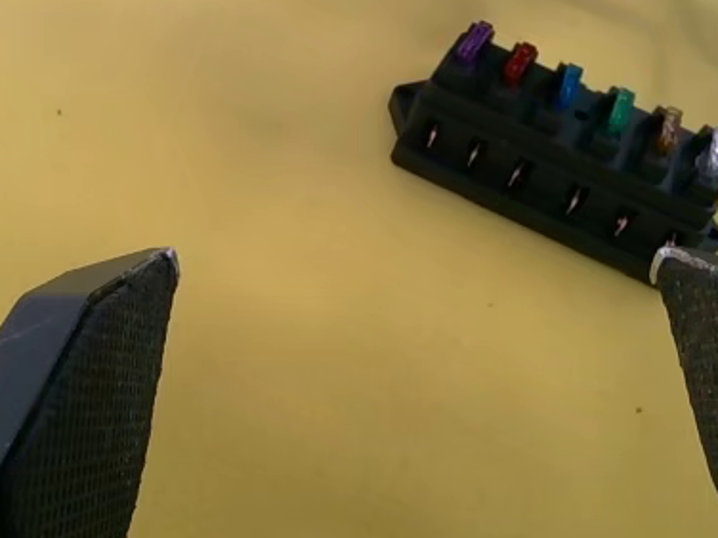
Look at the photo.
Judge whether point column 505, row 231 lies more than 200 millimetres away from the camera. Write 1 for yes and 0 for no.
1
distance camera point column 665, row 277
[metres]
approx. 0.103 metres
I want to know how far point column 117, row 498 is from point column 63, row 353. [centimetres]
approx. 2.1 centimetres
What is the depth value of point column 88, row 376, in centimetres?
approx. 7.2 centimetres
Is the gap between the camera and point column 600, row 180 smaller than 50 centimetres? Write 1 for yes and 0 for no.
1
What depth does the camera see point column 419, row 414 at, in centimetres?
approx. 19.0 centimetres
